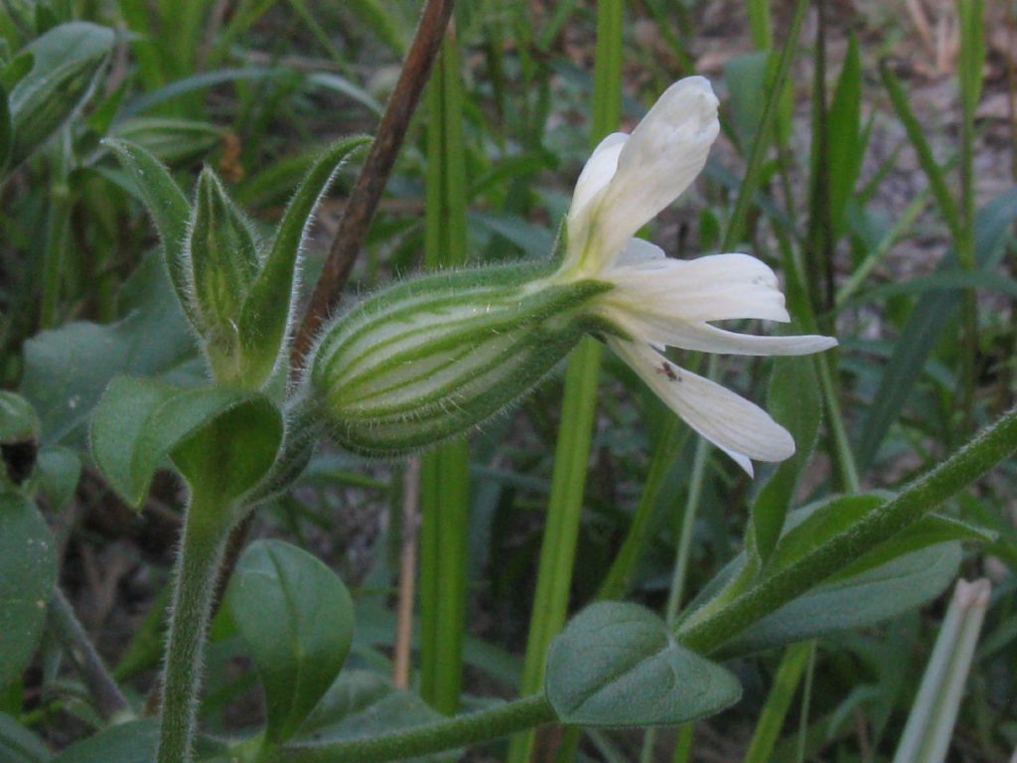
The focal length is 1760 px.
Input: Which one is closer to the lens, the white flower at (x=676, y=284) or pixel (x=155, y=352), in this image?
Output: The white flower at (x=676, y=284).
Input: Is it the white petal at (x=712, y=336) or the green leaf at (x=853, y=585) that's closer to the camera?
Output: The white petal.
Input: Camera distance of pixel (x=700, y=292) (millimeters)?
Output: 114 mm.
